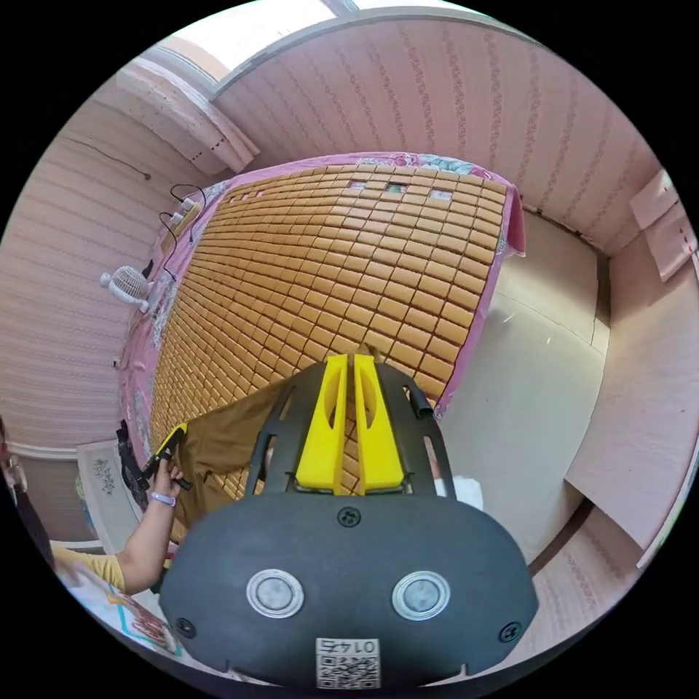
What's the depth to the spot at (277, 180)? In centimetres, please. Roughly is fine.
about 36 cm
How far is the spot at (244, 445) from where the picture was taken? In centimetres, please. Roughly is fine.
about 30 cm
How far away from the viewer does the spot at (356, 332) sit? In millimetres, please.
about 243 mm
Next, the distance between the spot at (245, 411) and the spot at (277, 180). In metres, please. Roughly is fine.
about 0.50 m
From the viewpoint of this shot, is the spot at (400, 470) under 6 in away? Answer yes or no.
yes
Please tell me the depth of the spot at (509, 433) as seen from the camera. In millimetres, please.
about 514 mm
